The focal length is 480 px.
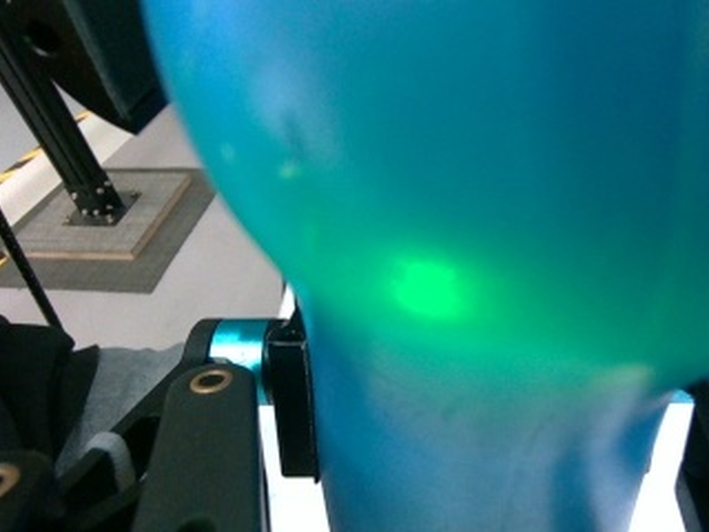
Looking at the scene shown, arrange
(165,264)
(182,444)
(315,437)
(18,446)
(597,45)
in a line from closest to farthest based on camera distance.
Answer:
(597,45) → (182,444) → (315,437) → (18,446) → (165,264)

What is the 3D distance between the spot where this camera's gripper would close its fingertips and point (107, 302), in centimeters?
131.0

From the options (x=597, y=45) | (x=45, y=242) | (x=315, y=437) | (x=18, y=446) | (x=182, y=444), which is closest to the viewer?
(x=597, y=45)

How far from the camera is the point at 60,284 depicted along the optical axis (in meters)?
1.327

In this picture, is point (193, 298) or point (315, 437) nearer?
point (315, 437)

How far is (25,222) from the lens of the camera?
1538mm

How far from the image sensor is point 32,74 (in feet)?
3.941

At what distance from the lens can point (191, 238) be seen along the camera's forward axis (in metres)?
1.411

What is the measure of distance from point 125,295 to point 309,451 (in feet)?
4.297

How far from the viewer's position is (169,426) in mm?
63

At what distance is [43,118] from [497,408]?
1500 millimetres

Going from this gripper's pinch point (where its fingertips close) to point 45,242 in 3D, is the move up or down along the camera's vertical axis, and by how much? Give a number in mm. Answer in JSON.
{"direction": "up", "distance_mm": 73}

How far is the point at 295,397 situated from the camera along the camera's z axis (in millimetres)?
84

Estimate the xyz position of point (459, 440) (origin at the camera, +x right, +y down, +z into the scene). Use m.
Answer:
(0.014, 0.022, 0.061)

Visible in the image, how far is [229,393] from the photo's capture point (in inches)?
2.72

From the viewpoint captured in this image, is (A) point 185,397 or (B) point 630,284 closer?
(B) point 630,284

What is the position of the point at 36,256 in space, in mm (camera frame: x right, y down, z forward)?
(-882, -28, 1421)

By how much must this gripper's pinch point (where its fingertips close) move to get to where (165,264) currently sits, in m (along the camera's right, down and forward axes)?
(-0.524, -0.009, 1.231)

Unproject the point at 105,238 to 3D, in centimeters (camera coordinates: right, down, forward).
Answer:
(-70.6, -7.9, 143.7)

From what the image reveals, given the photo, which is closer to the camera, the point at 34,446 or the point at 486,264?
the point at 486,264

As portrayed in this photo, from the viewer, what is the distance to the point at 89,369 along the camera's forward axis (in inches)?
14.20

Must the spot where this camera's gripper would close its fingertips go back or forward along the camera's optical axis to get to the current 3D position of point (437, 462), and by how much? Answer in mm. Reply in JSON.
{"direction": "back", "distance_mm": 47}

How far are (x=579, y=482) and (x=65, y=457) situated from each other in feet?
1.076

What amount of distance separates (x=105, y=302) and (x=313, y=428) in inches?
52.11

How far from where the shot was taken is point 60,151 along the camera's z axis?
1345 mm

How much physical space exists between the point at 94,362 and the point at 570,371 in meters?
0.388

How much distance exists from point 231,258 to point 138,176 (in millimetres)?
598
